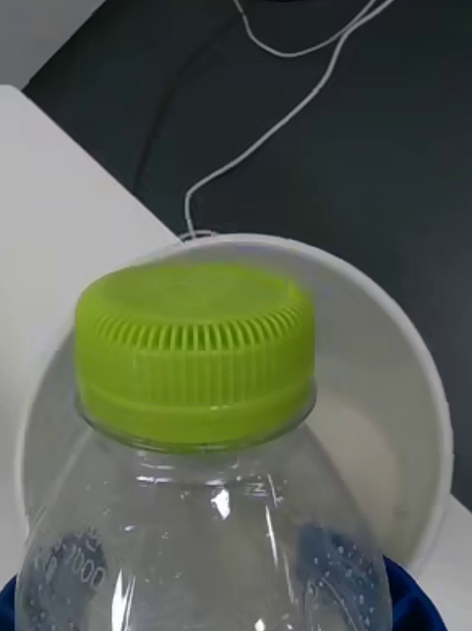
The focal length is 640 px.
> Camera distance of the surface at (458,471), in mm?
1153 mm
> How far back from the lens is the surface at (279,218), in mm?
1447 mm
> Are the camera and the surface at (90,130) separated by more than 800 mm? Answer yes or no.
yes
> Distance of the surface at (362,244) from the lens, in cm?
137.1 cm
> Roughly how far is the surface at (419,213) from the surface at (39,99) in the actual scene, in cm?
110.2 cm
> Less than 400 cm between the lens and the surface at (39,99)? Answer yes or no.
yes
